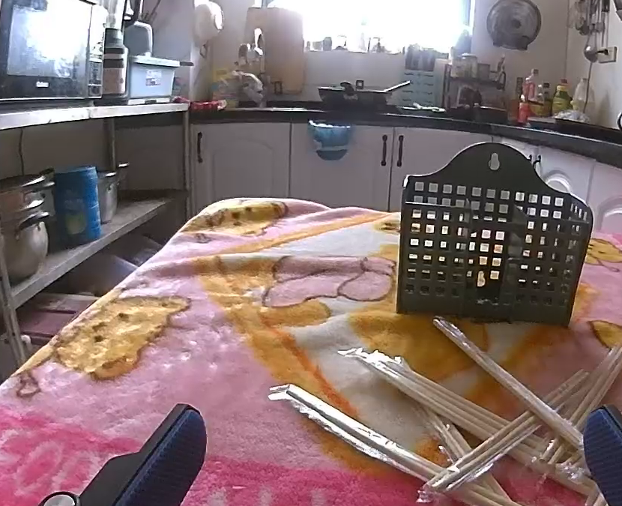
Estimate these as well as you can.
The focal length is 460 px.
Need the closer of pixel (82, 247) and pixel (54, 64) to the camera. Pixel (54, 64)
So how far away from us is pixel (590, 181) in this picture, in inches? Approximately 39.0 inches
Which of the two, pixel (55, 238) or pixel (370, 345), is further from the camera? Pixel (55, 238)
